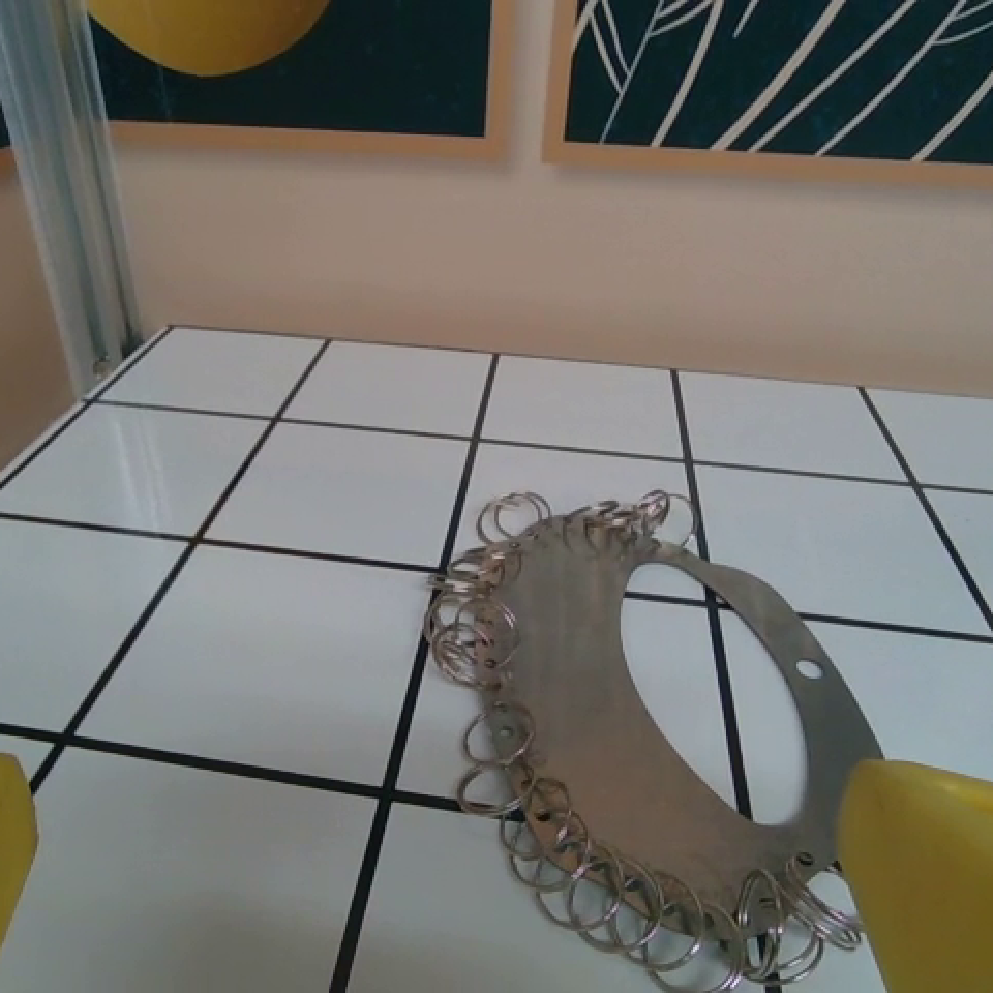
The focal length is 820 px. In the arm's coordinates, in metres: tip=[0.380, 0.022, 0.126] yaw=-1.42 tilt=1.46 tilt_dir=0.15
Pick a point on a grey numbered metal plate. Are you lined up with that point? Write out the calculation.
Grey numbered metal plate: at (646, 805)
Going straight down, the gripper lands: below the picture
Gap right in the picture ≈ 0.062 m
Gap up in the picture ≈ 0.085 m
Picture right, in the arm's axes = (cos(yaw), sin(yaw)) = (cos(-1.42), sin(-1.42)) = (0.150, -0.989)
Picture up, in the arm's axes = (-sin(yaw), cos(yaw)) = (0.989, 0.150)
Move = gap right × picture right + gap up × picture up = 0.062 × (0.150, -0.989) + 0.085 × (0.989, 0.150) = (0.093, -0.049) m
Goal = tip + move = (0.380, 0.022) + (0.093, -0.049) = (0.473, -0.027) m
Length of the move = √(0.093² + (-0.049)²) = 0.105 m
Lined up (within 0.02 m)? 0.105 ≥ 0.02, so no
